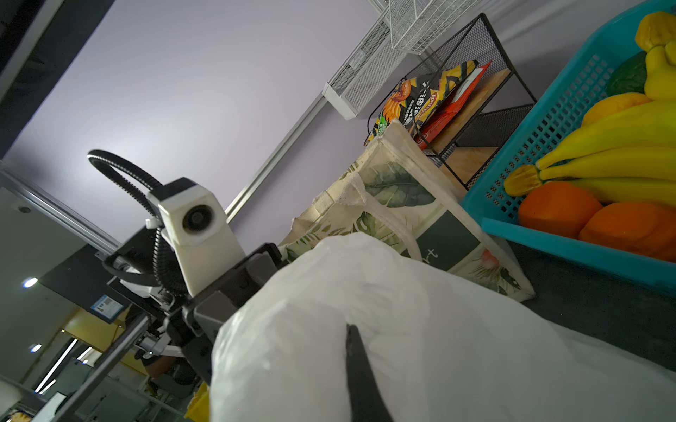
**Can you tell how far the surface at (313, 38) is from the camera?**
Around 68.2 centimeters.

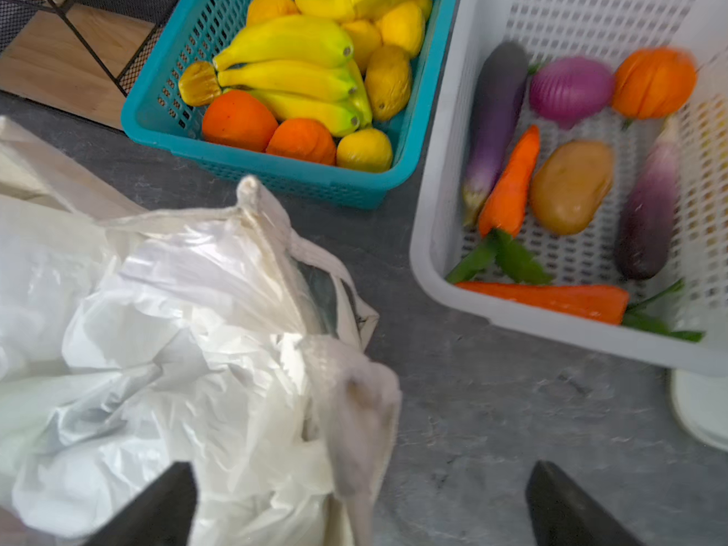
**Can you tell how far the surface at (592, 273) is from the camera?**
Around 35.0 centimeters.

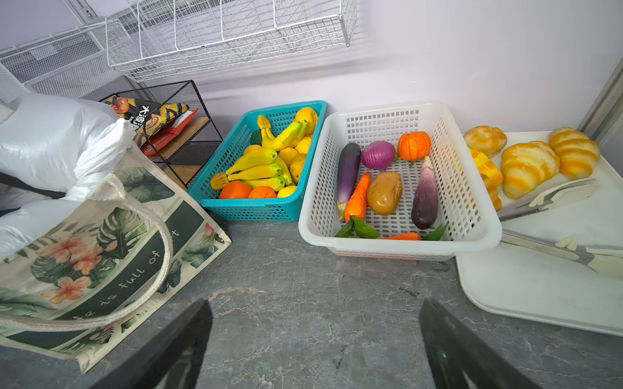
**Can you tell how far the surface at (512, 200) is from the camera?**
Around 39.8 centimeters.

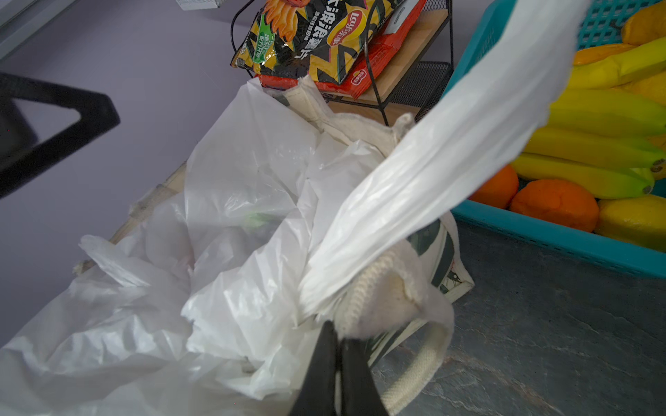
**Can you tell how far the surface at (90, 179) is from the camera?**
Around 41.8 centimeters.

